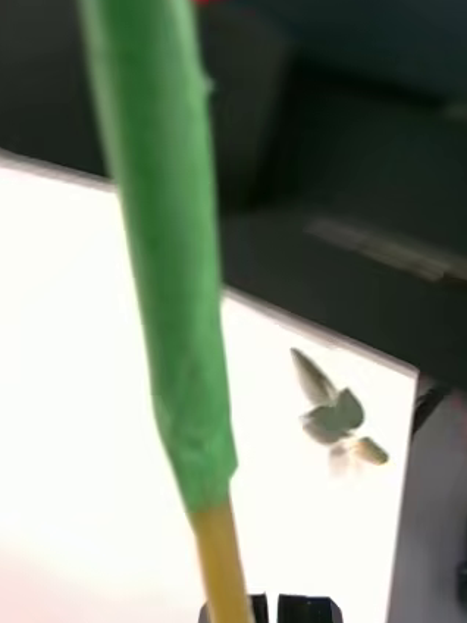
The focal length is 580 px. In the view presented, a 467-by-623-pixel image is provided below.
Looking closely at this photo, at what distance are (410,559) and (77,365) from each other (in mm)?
1779

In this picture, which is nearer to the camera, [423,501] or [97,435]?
[97,435]

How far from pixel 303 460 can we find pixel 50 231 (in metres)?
0.277

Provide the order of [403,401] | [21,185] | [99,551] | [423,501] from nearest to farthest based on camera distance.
[99,551] < [21,185] < [403,401] < [423,501]

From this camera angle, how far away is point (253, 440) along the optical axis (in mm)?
462

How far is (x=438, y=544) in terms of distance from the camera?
198.4 cm

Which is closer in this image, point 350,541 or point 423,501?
point 350,541

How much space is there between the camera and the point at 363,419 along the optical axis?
0.583 meters

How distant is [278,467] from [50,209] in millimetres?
270

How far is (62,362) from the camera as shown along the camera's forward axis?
379 mm

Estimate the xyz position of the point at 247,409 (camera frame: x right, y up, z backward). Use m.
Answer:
(0.012, -0.082, -0.479)

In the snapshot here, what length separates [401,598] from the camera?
1.690 metres

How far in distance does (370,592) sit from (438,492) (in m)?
1.919

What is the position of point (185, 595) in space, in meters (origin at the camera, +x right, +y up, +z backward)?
(-0.028, -0.171, -0.343)

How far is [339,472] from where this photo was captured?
51.9 cm

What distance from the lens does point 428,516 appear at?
6.690 feet

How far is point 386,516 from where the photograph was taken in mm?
532

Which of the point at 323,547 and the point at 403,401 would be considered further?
the point at 403,401

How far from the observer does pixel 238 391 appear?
1.587ft

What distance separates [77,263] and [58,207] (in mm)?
53

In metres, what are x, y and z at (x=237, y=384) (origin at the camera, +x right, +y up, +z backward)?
(0.004, -0.062, -0.488)

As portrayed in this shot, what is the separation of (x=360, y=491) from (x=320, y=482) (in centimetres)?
5.5

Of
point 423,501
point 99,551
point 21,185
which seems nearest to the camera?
point 99,551
